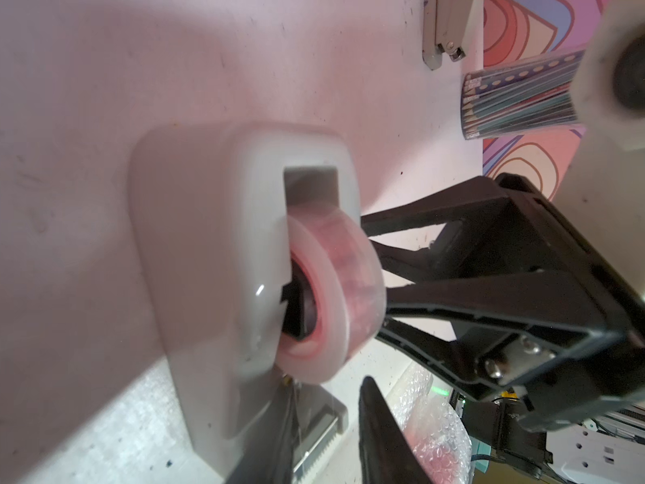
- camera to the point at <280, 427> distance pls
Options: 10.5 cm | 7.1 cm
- 7.1 cm
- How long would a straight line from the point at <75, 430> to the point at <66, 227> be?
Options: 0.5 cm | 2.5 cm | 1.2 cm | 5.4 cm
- 5.4 cm
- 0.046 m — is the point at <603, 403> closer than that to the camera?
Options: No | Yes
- No
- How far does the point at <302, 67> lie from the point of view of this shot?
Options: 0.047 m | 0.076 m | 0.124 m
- 0.124 m
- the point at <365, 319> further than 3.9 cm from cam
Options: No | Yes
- Yes
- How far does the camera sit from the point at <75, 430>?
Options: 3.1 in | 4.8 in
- 3.1 in
